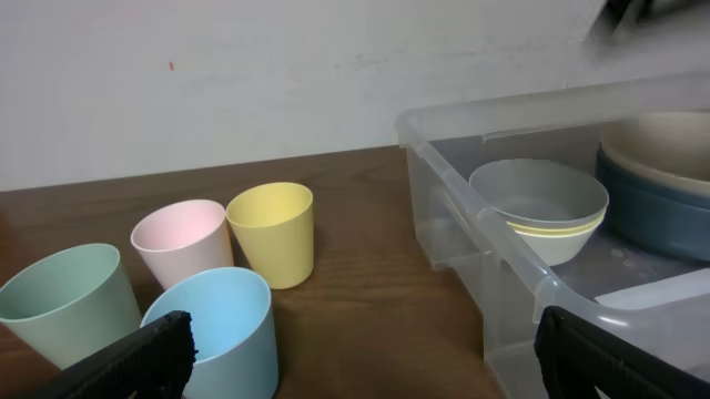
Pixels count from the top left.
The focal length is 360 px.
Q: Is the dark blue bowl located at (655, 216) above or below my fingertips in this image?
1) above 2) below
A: 1
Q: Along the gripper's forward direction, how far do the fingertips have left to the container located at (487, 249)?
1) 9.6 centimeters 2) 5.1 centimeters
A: 1
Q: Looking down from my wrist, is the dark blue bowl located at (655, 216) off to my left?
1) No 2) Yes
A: 1
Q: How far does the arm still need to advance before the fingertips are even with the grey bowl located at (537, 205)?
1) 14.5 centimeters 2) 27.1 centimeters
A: 2
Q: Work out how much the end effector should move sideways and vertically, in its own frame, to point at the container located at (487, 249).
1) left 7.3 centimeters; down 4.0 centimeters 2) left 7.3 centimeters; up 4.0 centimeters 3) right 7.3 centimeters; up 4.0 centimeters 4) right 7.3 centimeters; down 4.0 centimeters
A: 4
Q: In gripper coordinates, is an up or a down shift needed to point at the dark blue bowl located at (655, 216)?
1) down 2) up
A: 1
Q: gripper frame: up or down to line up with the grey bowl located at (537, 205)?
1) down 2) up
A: 1
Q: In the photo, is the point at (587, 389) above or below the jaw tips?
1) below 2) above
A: 1
